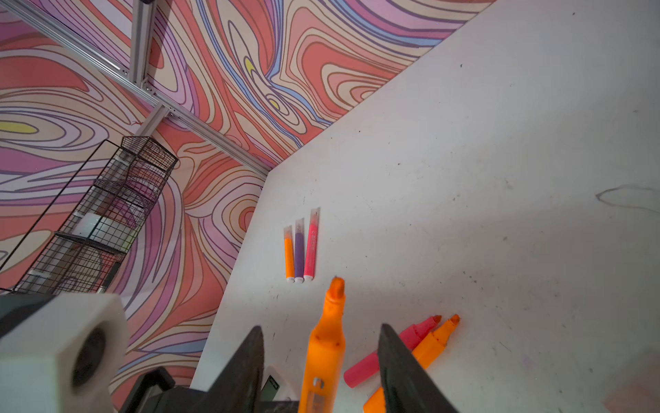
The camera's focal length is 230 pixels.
Operator: Depth estimate for the pink pen at pixel (411,336), please. Give it in cm. Round it. Leave out the unit.
Robot: 21
Operator: Please determine whether the surface at (383,252) is closer to the camera than the surface at (130,85).
Robot: Yep
Operator: Estimate depth: the surface at (344,88). Give it in cm. Round it. Leave out the unit.
Robot: 55
Operator: Say how much deeper the surface at (246,157) sits than the surface at (251,102). Give it in cm. Round it. Leave out the unit.
Robot: 18
Operator: Please tell me the depth of the surface at (354,345) as seen from the camera. Give it in cm. Round it. Leave out the unit.
Robot: 27
Operator: What distance is the surface at (457,292) from the camera at, in cm? Round it. Leave out the unit.
Robot: 21
Operator: What distance separates the pink pen at pixel (411,336) from the surface at (344,88), in cm? Round it. Leave out the unit.
Robot: 51
